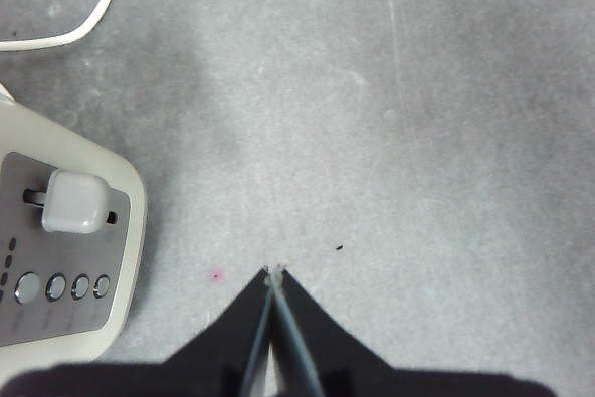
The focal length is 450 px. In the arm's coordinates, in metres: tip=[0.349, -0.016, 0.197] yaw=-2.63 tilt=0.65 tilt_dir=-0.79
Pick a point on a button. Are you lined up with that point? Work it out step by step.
Button: at (28, 284)
Spot straight below the gripper: (331, 295)
Error right in the picture ≈ -0.127 m
Error up in the picture ≈ 0.000 m
Picture right, in the arm's axes = (cos(yaw), sin(yaw)) = (cos(-2.63), sin(-2.63)) = (-0.872, -0.490)
Picture up, in the arm's axes = (-sin(yaw), cos(yaw)) = (0.490, -0.872)
Move = error right × picture right + error up × picture up = -0.127 × (-0.872, -0.490) + 0.000 × (0.490, -0.872) = (0.111, 0.062) m
Target = tip + move = (0.349, -0.016) + (0.111, 0.062) = (0.460, 0.046) m
Distance to move = √(0.111² + 0.062²) = 0.127 m
Lined up (within 0.02 m)? 0.127 ≥ 0.02, so no
